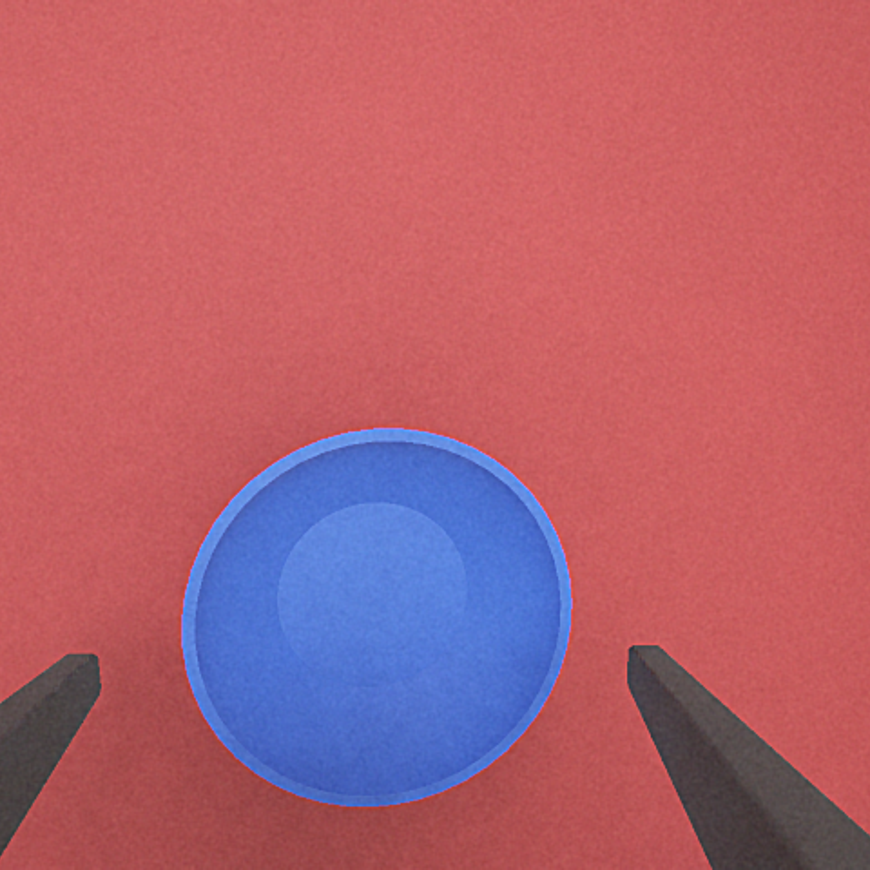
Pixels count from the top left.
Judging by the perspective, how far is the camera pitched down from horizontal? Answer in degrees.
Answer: 75°
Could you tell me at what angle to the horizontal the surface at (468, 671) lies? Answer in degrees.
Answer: 39°
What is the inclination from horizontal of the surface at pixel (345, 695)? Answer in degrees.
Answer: 35°
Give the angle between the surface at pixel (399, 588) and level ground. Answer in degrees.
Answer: 0°
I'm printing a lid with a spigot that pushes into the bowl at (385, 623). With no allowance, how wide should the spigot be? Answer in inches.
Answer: 3in
